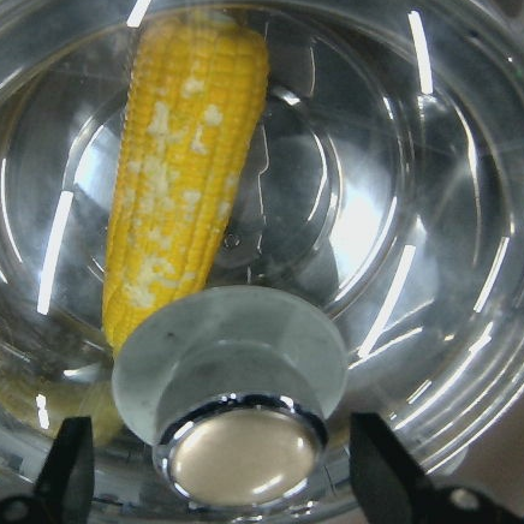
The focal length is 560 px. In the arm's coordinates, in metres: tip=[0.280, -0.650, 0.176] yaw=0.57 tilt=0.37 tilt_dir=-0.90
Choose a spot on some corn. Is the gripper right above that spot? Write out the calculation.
Corn: at (201, 66)
Where the gripper would land: (220, 440)
Offset right in the image ≈ 0.000 m
Offset up in the image ≈ 0.091 m
Image right, in the arm's axes = (cos(yaw), sin(yaw)) = (cos(0.57), sin(0.57)) = (0.842, 0.540)
Image up, in the arm's axes = (-sin(yaw), cos(yaw)) = (-0.540, 0.842)
Move = offset right × image right + offset up × image up = 0.000 × (0.842, 0.540) + 0.091 × (-0.540, 0.842) = (-0.049, 0.077) m
Target = tip + move = (0.280, -0.650) + (-0.049, 0.077) = (0.231, -0.573) m
Length of the move = √((-0.049)² + 0.077²) = 0.091 m
Lined up (within 0.02 m)? 0.091 ≥ 0.02, so no
